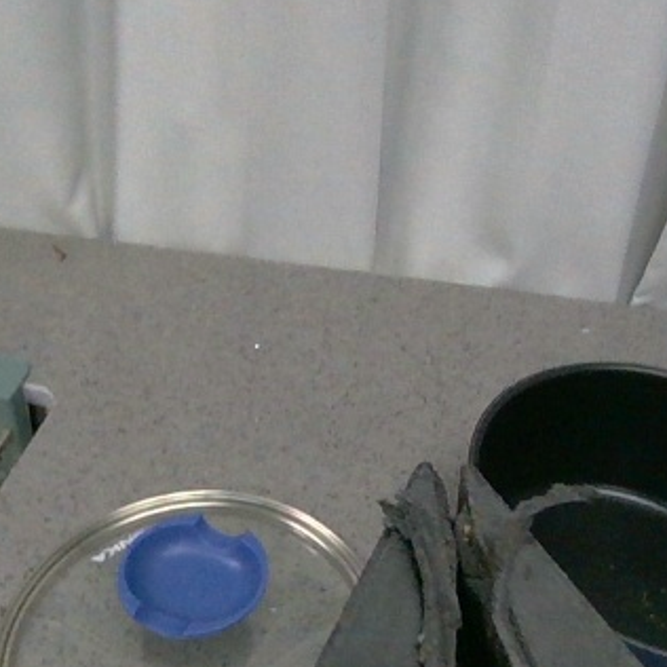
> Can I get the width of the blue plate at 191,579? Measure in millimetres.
60 millimetres
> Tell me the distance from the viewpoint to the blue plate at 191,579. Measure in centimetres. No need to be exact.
35 centimetres
